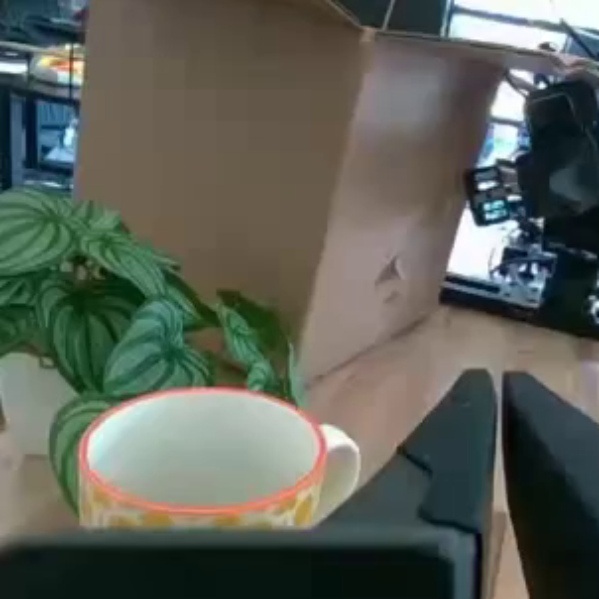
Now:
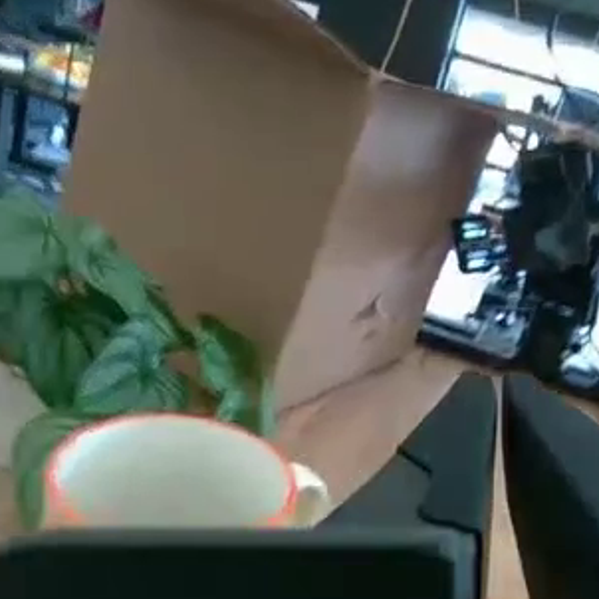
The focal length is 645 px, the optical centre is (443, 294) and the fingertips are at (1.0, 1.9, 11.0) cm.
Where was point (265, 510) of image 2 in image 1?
[295, 475]
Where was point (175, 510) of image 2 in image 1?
[206, 483]
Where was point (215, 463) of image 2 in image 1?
[243, 434]
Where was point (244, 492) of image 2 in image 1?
[274, 460]
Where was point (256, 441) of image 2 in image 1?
[285, 409]
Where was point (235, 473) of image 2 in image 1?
[264, 442]
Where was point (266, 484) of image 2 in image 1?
[296, 451]
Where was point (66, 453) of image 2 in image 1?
[95, 436]
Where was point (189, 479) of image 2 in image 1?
[218, 451]
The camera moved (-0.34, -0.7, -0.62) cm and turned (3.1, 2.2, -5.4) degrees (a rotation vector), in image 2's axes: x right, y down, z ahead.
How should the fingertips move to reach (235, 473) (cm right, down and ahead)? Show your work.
Match in image 1: (264, 442)
Lens distortion: small, but the shift is too small to rely on once the turn is undone
Depth by eye ≈ 27.0 cm
Right of the camera = (x − centre x) × depth / focal length = (235 − 443) × 27.0 / 645 = -8.7 cm
Down from the camera = (y − centre y) × depth / focal length = (473 − 294) × 27.0 / 645 = 7.5 cm
From the fingertips = (right, down, depth) − fingertips = (-8.7, 7.5, 27.0) − (1.0, 1.9, 11.0) = (-9.7, 5.6, 16.0) cm
Would closing now pinch that exact spot? no
